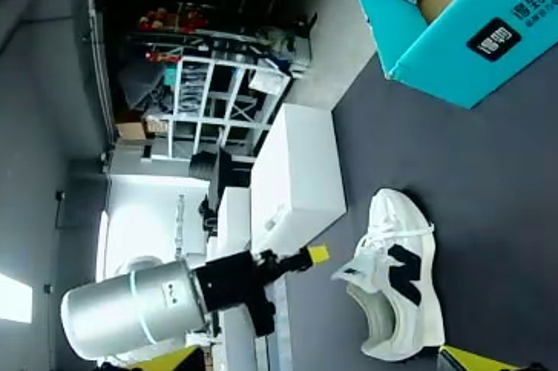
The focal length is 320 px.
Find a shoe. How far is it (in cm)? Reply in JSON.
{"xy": [391, 273], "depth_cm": 47.0}
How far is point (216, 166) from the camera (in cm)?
383.0
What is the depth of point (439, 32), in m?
0.284
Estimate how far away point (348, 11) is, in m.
2.432
